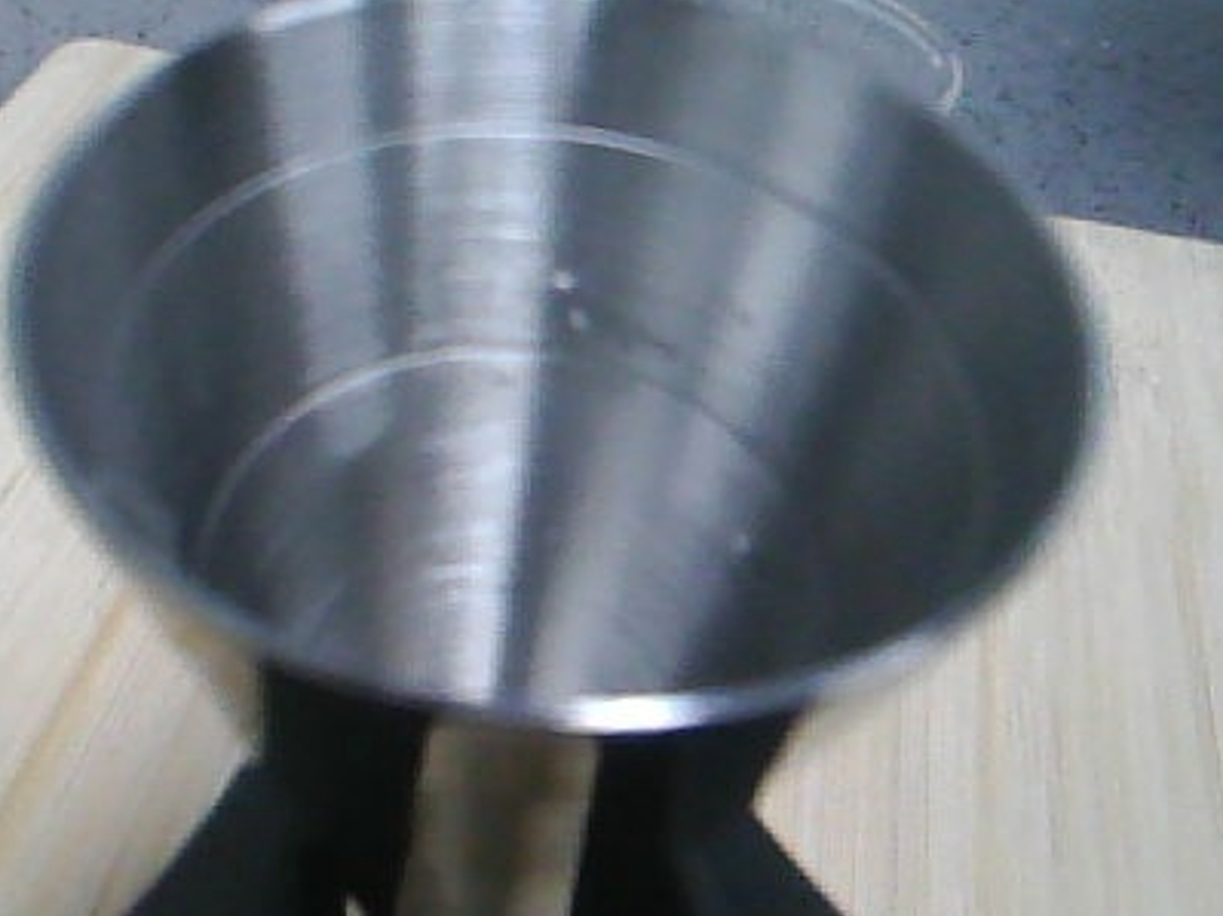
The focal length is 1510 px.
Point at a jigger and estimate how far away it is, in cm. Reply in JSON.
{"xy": [559, 381], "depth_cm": 9.4}
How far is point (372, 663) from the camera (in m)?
0.096
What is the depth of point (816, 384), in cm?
8.5
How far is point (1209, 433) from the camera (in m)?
0.245
